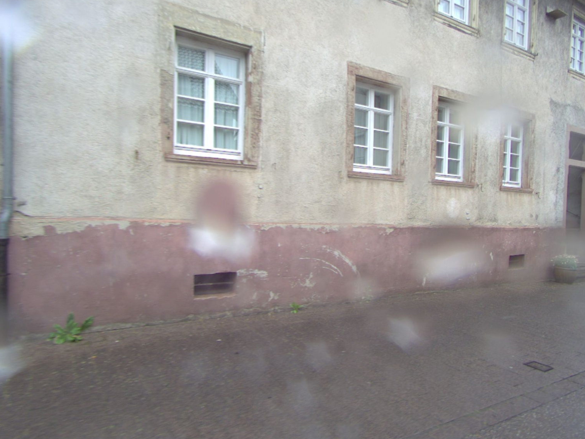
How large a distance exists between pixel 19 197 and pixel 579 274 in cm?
1129

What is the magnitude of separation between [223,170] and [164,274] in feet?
4.88

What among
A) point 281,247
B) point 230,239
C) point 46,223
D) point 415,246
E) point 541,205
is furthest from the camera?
point 541,205

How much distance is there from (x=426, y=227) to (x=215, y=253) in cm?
405

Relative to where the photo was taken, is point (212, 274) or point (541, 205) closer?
point (212, 274)

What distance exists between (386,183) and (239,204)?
9.02ft

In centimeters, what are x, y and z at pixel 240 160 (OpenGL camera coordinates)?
(-73, 79, -524)

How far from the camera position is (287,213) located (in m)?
5.50

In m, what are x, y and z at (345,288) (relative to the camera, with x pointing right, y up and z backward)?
(0.82, -1.05, -6.02)

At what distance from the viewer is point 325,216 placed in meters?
5.87

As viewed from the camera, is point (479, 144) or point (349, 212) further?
point (479, 144)

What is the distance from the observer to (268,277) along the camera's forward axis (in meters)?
5.29

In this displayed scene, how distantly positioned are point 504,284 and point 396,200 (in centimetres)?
355

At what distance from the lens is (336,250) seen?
19.3 feet

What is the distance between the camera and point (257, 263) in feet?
17.0

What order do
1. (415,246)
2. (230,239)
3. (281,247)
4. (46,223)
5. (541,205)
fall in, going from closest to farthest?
1. (46,223)
2. (230,239)
3. (281,247)
4. (415,246)
5. (541,205)

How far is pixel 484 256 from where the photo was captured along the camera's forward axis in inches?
314

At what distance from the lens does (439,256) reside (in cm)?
723

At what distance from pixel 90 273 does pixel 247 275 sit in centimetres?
191

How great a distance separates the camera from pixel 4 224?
3.68m

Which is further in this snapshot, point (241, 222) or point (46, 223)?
point (241, 222)

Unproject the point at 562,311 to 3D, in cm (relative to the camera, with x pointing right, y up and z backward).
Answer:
(422, -138, -611)

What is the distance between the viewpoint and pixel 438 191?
723 centimetres
